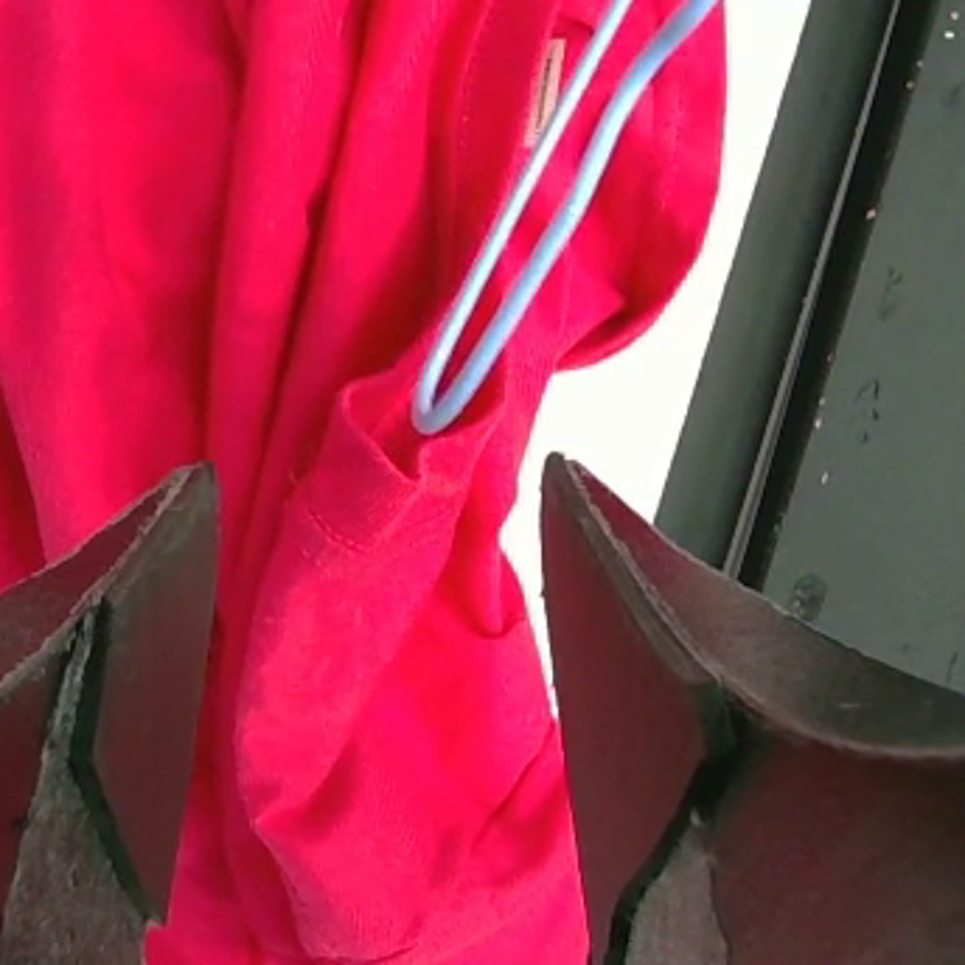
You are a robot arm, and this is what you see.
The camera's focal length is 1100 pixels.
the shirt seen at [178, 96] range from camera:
22.4 cm
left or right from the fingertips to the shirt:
Left
